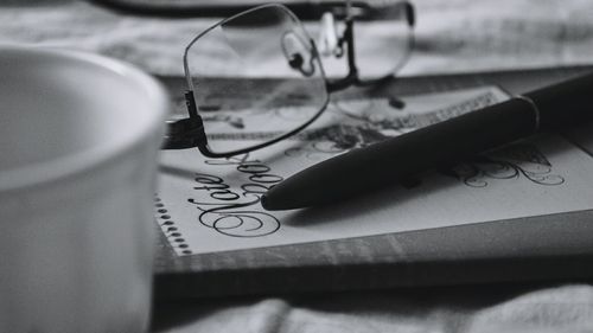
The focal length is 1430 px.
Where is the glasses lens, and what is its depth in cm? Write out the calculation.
Location: (255, 78)
Opposite edges: (212, 151), (292, 14)
Apparent size = √((292 − 212)² + (151 − 14)²) = 159 px
Real size ≈ 4.2 cm
Distance = focal length × real size / apparent size = 1430 × 4.2 / 159 = 37.8 cm
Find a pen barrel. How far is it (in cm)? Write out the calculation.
Location: (402, 155)
Opposite edges: (262, 203), (533, 113)
Apparent size = √((533 − 262)² + (203 − 113)²) = 286 px
Real size ≈ 6.4 cm
Distance = focal length × real size / apparent size = 1430 × 6.4 / 286 = 32.0 cm
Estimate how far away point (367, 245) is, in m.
0.29
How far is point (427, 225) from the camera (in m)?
0.30
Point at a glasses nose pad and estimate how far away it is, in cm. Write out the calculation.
Location: (298, 53)
Opposite edges: (285, 33), (311, 75)
Apparent size = √((311 − 285)² + (75 − 33)²) = 49 px
Real size ≈ 1.3 cm
Distance = focal length × real size / apparent size = 1430 × 1.3 / 49 = 37.9 cm
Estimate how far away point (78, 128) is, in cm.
24.8
